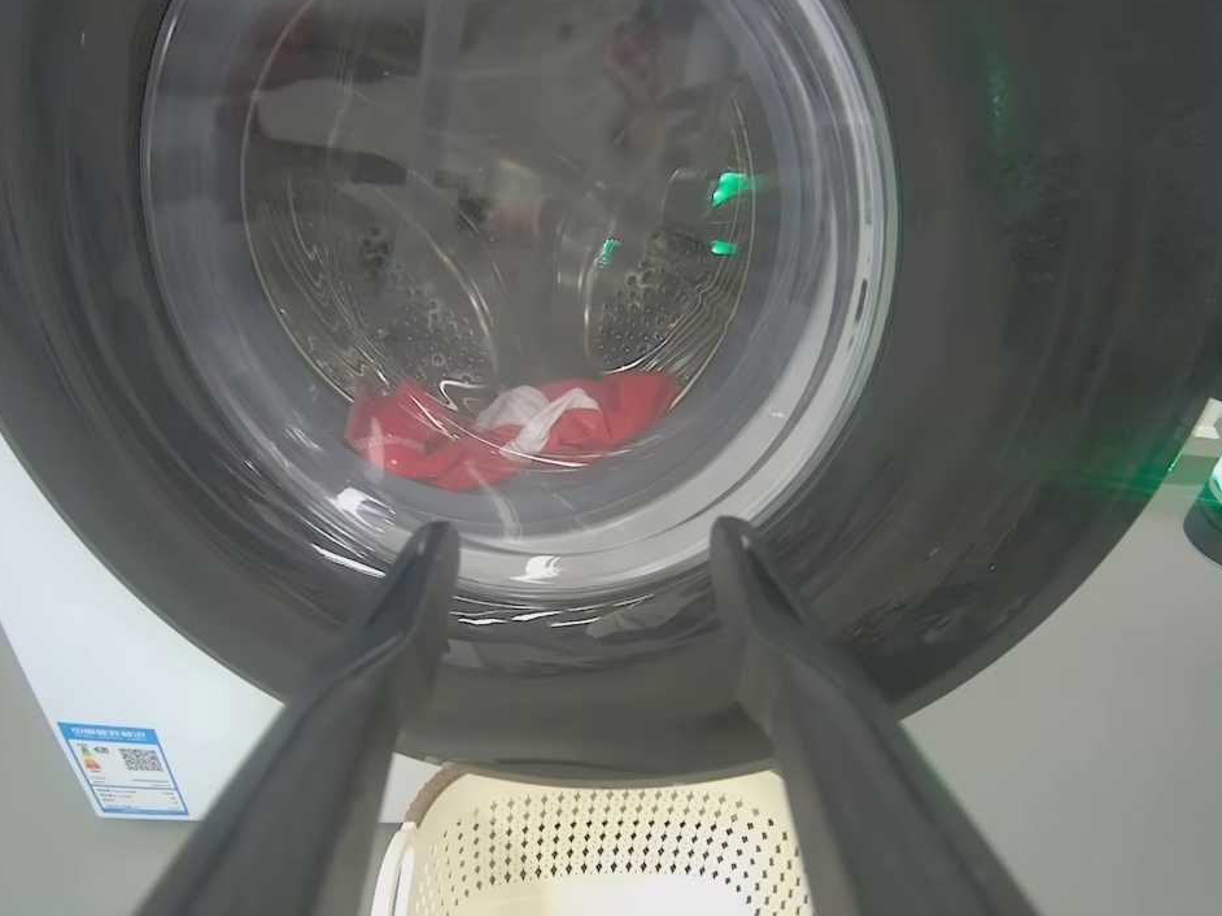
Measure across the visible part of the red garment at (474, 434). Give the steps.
True size ≈ 18.5 cm
Edge pixels: (345, 439), (646, 428)
Size in pixels = sqrt((646 - 345)^2 + (439 - 428)^2) = 301 px
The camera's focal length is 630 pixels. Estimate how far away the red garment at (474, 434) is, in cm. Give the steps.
Depth = focal length * true size / size in pixels = 630 * 18.5 / 301 = 38.7 cm
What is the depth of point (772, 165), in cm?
30.4
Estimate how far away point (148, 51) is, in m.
0.249
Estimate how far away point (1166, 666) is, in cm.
82.8
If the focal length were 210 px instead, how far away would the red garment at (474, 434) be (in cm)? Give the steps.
Depth = focal length * true size / size in pixels = 210 * 18.5 / 301 = 12.9 cm
